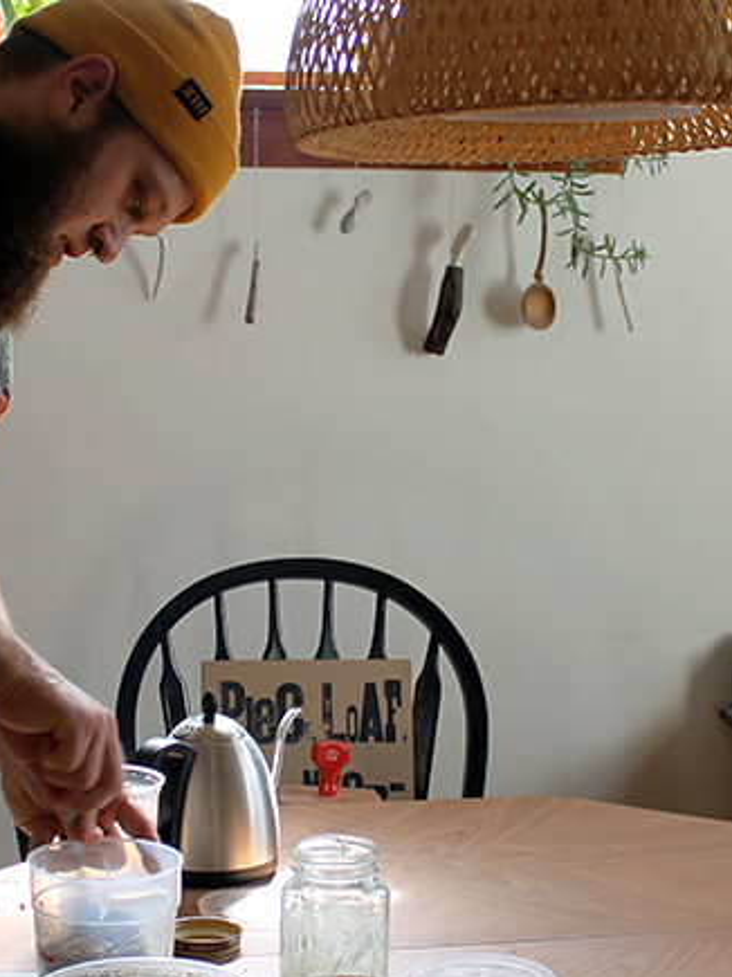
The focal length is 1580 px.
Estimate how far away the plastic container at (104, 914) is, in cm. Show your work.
Edge pixels: (31, 904), (179, 904)
Physical span ≈ 12.9 cm
Span in pixels = 179 - 31 = 148 px
Depth = focal length * physical span / span in pixels = 1580 * 12.9 / 148 = 137.7 cm
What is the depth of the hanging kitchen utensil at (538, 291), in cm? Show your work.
Edge pixels: (540, 206), (539, 331)
Physical span ≈ 22.8 cm
Span in pixels = sqrt((540 - 539)^2 + (331 - 206)^2) = 125 px
Depth = focal length * physical span / span in pixels = 1580 * 22.8 / 125 = 288.2 cm
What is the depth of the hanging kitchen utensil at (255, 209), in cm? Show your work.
Edge pixels: (257, 106), (252, 325)
Physical span ≈ 39.2 cm
Span in pixels = sqrt((257 - 252)^2 + (325 - 106)^2) = 219 px
Depth = focal length * physical span / span in pixels = 1580 * 39.2 / 219 = 282.8 cm
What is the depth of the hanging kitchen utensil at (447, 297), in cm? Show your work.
Edge pixels: (471, 224), (435, 354)
Physical span ≈ 24.3 cm
Span in pixels = sqrt((471 - 435)^2 + (354 - 224)^2) = 135 px
Depth = focal length * physical span / span in pixels = 1580 * 24.3 / 135 = 284.4 cm
